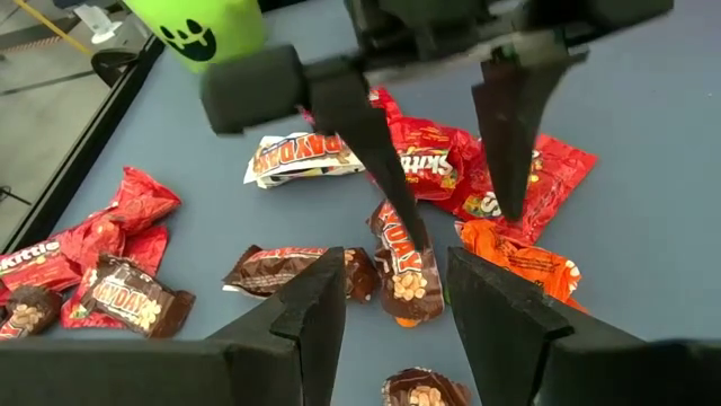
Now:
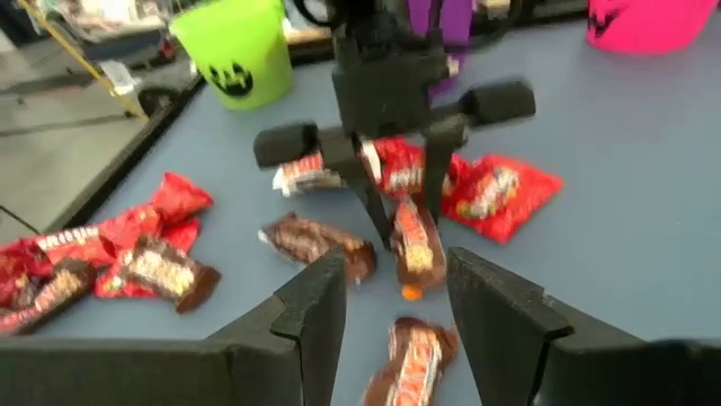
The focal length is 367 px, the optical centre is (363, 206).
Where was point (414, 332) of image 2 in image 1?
[412, 395]
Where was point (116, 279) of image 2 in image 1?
[82, 304]
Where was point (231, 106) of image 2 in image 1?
[195, 69]
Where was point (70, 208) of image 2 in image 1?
[28, 215]
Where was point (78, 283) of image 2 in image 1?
[39, 315]
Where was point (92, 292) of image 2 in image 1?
[59, 321]
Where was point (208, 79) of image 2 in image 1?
[163, 39]
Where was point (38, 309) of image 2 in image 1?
out of view
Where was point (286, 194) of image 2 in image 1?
[262, 187]
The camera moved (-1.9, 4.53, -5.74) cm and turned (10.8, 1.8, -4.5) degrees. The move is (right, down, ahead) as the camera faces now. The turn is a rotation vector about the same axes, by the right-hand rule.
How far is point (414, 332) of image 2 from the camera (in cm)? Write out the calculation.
In image 1: (412, 395)
Lens distortion: small
Corrected for the turn = (412, 395) rotated by (-10.8, -1.8, 4.5) degrees = (386, 496)
Shift in y = 496 − 332 = 164 px
Pixels from centre = 496 − 206 = 290 px
Depth = (focal length × move down − pixels from centre × move ahead) / shift = (367 × 4.53 − 290 × (-5.74)) / 164 = (1662.51 − (-1664.6)) / 164 = 3327.11 / 164 = 20.3 cm
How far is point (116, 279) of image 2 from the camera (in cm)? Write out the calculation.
In image 1: (82, 304)
Lens distortion: small
Corrected for the turn = (82, 304) rotated by (-10.8, -1.8, 4.5) degrees = (33, 361)
Shift in x = 33 − 116 = -83 px
Pixels from centre = 33 − 363 = -330 px
Depth = (focal length × move right − pixels from centre × move ahead) / shift = (367 × (-1.9) − (-330) × (-5.74)) / (-83) = (-697.3 − 1894.2) / (-83) = -2591.5 / (-83) = 31.2 cm
